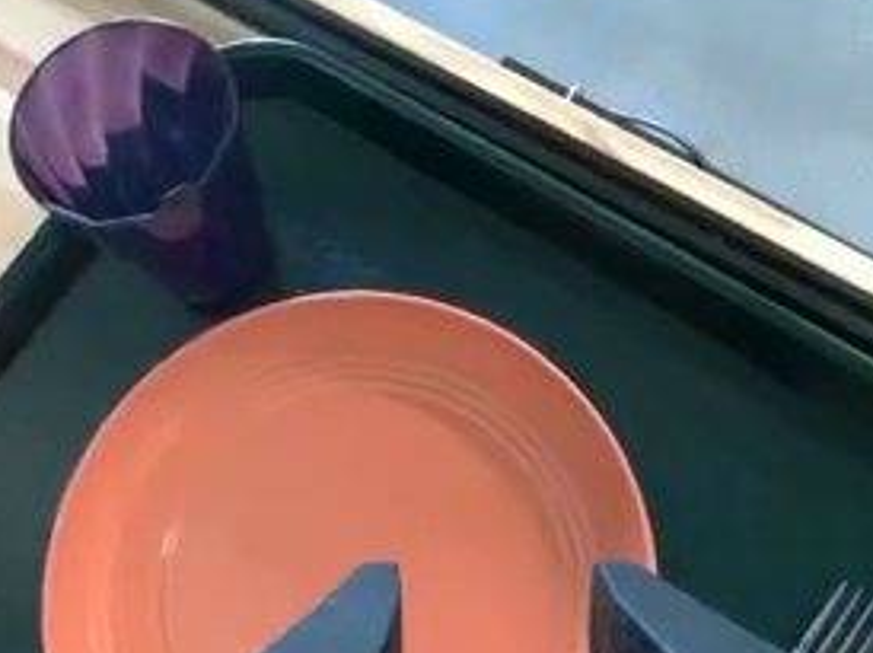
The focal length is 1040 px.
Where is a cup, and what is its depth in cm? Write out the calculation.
Location: (122, 135)
Opposite edges: (32, 196), (244, 148)
Size in the image = √((244 − 32)² + (196 − 148)²) = 217 px
Physical size ≈ 8.5 cm
Depth = focal length × physical size / size in the image = 1040 × 8.5 / 217 = 40.7 cm
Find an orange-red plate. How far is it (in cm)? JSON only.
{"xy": [358, 428], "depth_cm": 46.1}
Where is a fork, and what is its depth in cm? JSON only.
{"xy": [852, 619], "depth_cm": 42.4}
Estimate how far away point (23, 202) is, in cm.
51.9
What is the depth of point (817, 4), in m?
1.424
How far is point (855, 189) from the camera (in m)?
1.339
